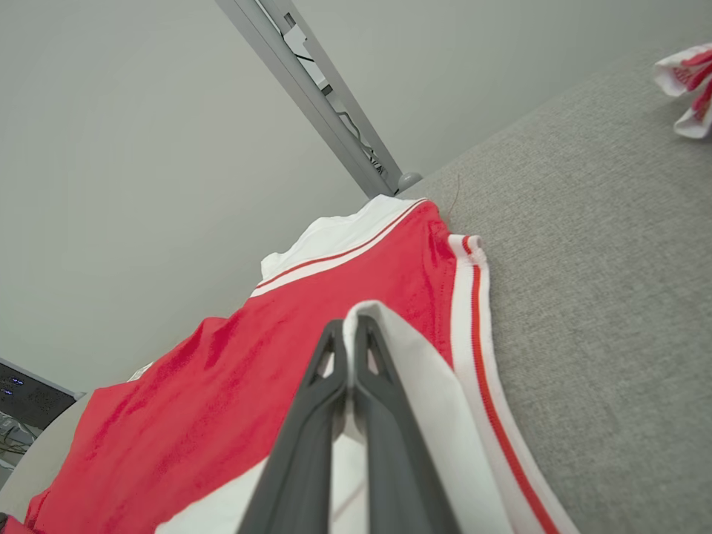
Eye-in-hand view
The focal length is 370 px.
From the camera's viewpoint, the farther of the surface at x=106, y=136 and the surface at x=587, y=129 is the surface at x=106, y=136.
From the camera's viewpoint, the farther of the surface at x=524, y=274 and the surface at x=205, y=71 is the surface at x=205, y=71.
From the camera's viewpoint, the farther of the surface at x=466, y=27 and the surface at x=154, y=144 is the surface at x=154, y=144.
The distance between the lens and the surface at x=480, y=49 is 17.7 inches.
